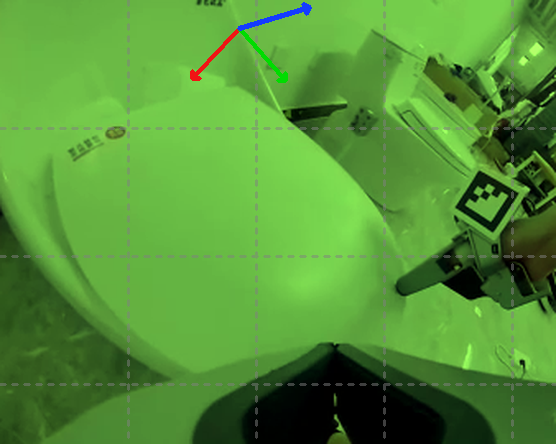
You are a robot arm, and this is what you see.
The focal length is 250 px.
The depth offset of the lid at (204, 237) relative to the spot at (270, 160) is -9.2 centimeters.
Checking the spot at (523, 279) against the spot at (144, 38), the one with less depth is the spot at (523, 279).
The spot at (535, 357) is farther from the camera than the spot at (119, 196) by 75.0 centimeters.
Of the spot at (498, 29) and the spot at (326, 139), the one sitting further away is the spot at (498, 29).
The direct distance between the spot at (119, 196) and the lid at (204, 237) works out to 9.1 centimeters.
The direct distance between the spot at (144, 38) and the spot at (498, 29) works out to 446.3 centimeters.
